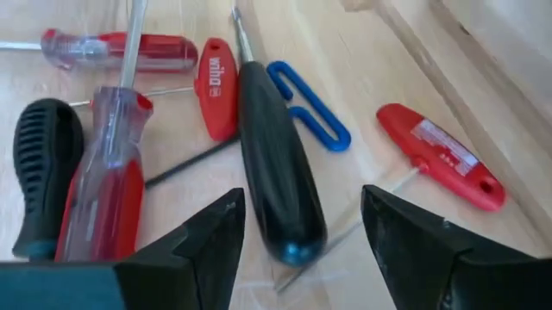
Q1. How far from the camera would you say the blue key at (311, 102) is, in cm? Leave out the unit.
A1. 17.6

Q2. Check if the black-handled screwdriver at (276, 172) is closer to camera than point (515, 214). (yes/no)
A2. Yes

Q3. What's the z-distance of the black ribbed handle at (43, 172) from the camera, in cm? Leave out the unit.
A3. 12.7

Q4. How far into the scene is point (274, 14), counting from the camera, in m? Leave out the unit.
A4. 0.224

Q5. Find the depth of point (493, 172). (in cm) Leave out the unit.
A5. 15.7

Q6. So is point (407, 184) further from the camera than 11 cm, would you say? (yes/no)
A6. Yes

